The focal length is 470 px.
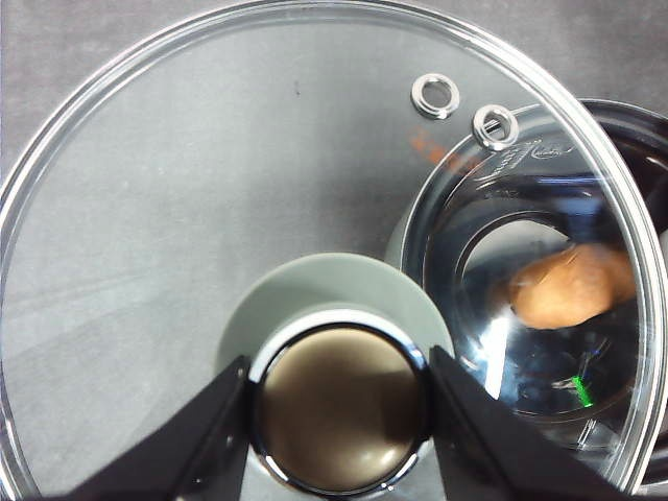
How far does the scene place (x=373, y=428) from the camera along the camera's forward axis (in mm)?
106

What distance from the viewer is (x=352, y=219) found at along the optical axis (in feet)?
1.481

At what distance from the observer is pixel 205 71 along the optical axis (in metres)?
0.488

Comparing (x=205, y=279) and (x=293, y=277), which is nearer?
(x=293, y=277)

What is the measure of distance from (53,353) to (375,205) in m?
0.326

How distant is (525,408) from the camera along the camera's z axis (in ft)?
1.130

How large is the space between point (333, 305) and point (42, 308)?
43.7 cm

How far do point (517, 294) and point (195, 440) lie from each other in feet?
1.039

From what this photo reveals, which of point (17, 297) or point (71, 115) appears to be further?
point (17, 297)

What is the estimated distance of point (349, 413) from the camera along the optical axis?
10.6 centimetres

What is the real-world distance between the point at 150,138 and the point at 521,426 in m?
0.474

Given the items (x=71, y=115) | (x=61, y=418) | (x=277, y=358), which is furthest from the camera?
(x=61, y=418)

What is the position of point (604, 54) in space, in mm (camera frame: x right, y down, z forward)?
(256, -194, 475)

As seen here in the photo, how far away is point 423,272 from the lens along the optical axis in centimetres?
32.7

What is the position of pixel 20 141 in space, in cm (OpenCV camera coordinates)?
(-33.0, -11.0, 48.0)

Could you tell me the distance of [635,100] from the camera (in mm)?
464

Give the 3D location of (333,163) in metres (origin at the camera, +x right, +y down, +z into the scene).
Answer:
(-0.014, -0.085, 0.463)

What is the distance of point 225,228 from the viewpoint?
1.491 feet

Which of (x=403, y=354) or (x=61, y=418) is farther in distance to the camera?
(x=61, y=418)

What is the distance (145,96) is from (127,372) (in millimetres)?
272

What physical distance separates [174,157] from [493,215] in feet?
1.014

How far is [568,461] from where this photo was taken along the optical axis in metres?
0.075

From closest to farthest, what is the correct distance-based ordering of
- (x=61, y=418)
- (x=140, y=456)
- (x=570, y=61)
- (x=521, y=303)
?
(x=140, y=456) < (x=521, y=303) < (x=61, y=418) < (x=570, y=61)
